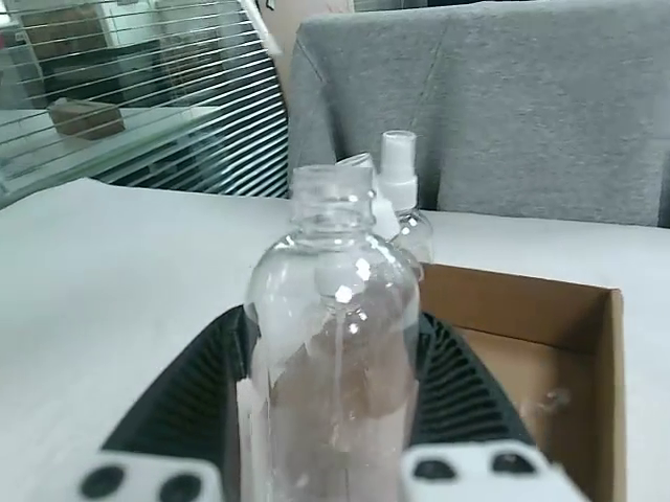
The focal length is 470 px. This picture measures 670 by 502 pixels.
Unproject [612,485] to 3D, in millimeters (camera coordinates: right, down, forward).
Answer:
(99, 87, 174)

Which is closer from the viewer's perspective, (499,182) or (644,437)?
(644,437)

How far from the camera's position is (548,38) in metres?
0.364

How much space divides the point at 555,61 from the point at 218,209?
0.376 metres

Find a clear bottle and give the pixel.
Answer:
(333, 315)

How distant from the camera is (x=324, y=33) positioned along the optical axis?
467mm

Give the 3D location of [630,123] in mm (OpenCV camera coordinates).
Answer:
(221, -99, 366)

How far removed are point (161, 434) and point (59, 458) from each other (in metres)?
0.253

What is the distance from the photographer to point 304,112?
1.655 feet

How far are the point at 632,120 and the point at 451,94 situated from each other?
0.473ft

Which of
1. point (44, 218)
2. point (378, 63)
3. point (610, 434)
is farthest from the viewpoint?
point (44, 218)

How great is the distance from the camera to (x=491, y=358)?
0.977 ft

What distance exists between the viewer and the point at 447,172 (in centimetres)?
46.1

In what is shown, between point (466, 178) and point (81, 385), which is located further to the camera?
point (466, 178)

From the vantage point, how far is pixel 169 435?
80 mm

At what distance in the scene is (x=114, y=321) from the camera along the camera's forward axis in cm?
38.6

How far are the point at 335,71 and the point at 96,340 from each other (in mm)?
330

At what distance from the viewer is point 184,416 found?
3.37 inches
